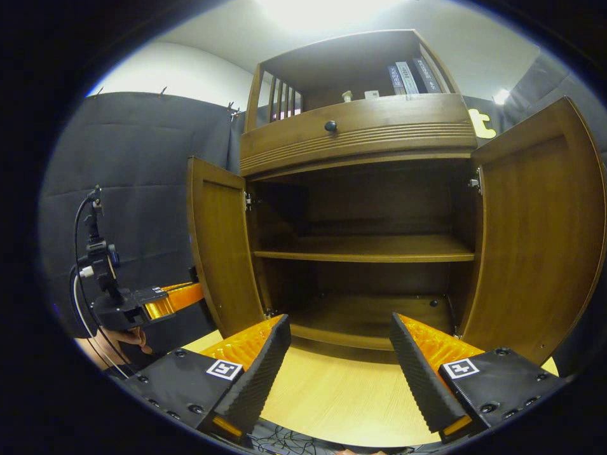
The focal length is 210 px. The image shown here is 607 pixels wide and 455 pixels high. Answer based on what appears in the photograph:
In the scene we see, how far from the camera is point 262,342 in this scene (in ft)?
0.351

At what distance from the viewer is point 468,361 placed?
0.048 metres

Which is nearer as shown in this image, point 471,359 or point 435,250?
point 471,359

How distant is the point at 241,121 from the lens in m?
1.275

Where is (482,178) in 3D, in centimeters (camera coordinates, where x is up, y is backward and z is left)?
(9.8, -23.5, -29.1)

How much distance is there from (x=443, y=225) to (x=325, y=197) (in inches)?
18.61

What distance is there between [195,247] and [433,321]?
68.6 cm

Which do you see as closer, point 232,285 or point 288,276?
point 232,285

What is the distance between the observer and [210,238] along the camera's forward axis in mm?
387

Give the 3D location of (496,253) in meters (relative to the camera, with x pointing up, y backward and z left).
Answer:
(-0.043, -0.202, -0.285)

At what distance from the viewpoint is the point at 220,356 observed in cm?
8.6

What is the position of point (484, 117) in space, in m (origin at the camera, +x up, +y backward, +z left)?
(0.807, -0.693, -1.051)

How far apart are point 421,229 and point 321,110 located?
0.557 metres

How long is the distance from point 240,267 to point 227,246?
78 mm

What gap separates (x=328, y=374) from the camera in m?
0.437

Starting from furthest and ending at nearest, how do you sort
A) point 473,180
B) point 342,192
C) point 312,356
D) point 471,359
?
point 342,192 → point 312,356 → point 473,180 → point 471,359

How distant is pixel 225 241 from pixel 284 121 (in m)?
0.351

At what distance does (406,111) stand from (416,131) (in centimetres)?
5.9

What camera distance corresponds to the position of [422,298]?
2.168 feet

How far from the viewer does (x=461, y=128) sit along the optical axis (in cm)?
25.2

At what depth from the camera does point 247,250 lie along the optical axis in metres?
0.518

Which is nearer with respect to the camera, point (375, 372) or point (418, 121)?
point (418, 121)

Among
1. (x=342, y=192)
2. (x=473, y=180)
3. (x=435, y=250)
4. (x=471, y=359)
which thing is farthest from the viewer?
(x=342, y=192)
